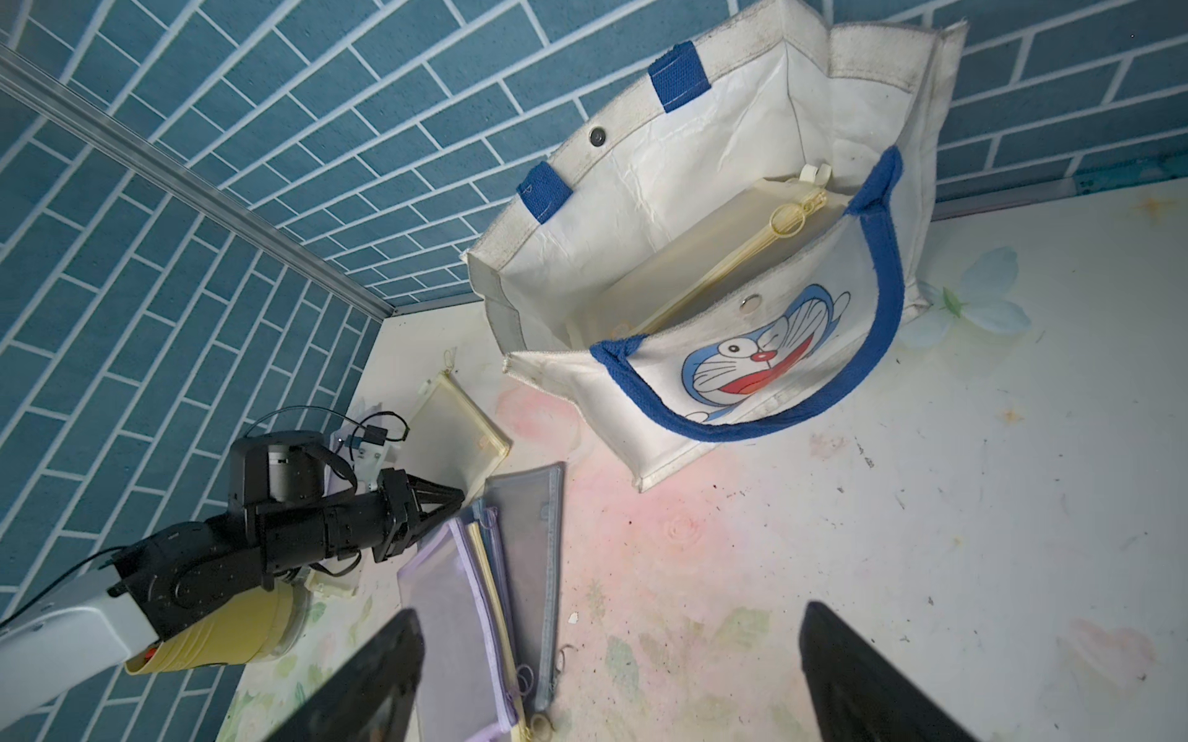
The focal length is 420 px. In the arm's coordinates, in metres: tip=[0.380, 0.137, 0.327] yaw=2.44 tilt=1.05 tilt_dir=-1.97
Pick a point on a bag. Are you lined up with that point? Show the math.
Bag: pixel (765, 99)
Going straight down, the gripper lands at: (781, 636)
Error right in the picture ≈ 0.079 m (measured in the arm's xy plane; from this camera angle, the point appears left of the landing spot)
Error up in the picture ≈ 0.350 m
Picture right, in the arm's axes = (cos(yaw), sin(yaw)) = (cos(2.44), sin(2.44)) = (-0.764, 0.645)
Picture up, in the arm's axes = (-sin(yaw), cos(yaw)) = (-0.645, -0.764)
Move = error right · picture right + error up · picture up = 0.079 · (-0.764, 0.645) + 0.350 · (-0.645, -0.764) = (-0.286, -0.216) m
Goal = tip + move = (0.380, 0.137) + (-0.286, -0.216) = (0.094, -0.079) m
Distance to move = √((-0.286)² + (-0.216)²) = 0.358 m
Lined up (within 0.02 m)? 0.358 ≥ 0.02, so no
